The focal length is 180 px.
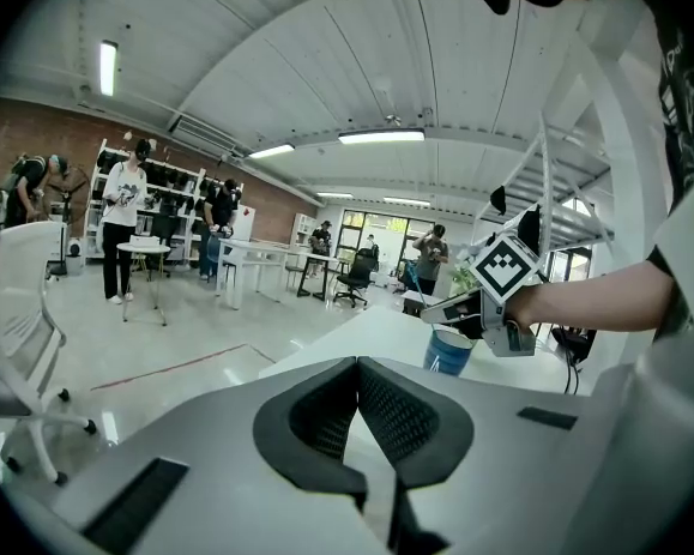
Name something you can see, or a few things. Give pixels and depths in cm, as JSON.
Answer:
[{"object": "cup", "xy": [451, 350], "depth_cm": 27.5}]

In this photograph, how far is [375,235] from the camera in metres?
4.90

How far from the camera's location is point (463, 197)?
377.7 cm

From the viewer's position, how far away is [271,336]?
187.8 cm

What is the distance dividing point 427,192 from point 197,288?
17.427 feet

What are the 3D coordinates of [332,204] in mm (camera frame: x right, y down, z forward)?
(-458, -2269, 5380)

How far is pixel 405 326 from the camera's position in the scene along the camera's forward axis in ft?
2.05

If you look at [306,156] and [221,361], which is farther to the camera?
[306,156]

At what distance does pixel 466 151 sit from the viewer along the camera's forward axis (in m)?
2.40

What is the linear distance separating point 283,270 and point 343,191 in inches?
139.56

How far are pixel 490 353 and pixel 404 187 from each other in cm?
484.1

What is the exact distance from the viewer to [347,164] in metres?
4.16

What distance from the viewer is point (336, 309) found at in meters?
3.13

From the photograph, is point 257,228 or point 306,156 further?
point 257,228

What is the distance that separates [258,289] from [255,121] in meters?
3.30

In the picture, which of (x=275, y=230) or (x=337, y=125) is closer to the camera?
(x=337, y=125)

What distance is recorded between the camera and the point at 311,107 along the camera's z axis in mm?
2234

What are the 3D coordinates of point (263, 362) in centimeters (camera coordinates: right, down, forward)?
(-72.6, 73.7, 142.6)
